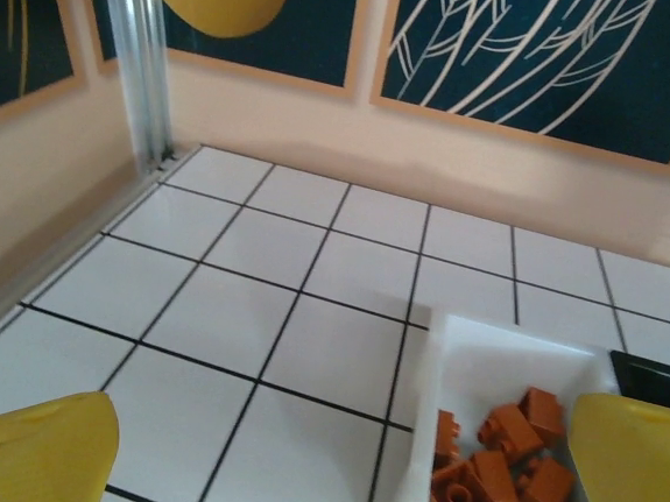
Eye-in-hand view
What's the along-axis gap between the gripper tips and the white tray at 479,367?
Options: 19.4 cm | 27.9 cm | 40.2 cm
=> 19.4 cm
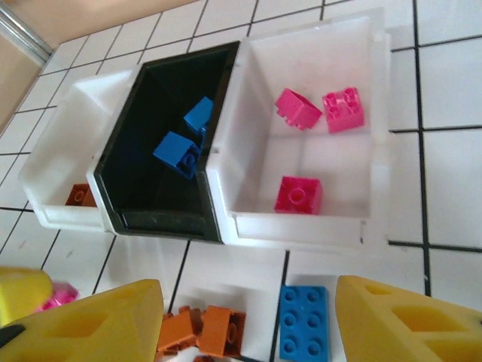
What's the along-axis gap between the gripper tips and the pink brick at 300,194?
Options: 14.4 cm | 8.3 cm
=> 14.4 cm
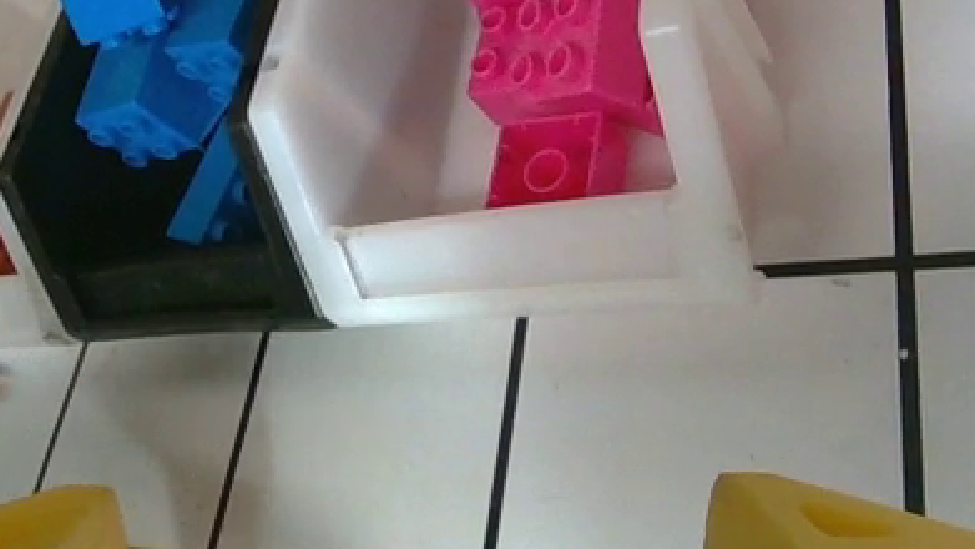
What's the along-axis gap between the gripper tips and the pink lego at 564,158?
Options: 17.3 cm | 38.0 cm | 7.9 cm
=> 17.3 cm
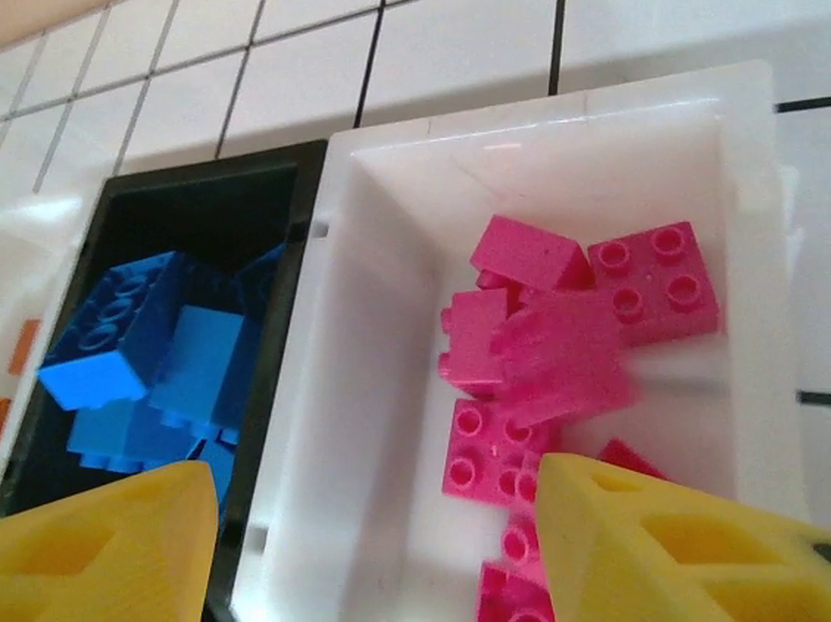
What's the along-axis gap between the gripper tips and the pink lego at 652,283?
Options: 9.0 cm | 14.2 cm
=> 9.0 cm
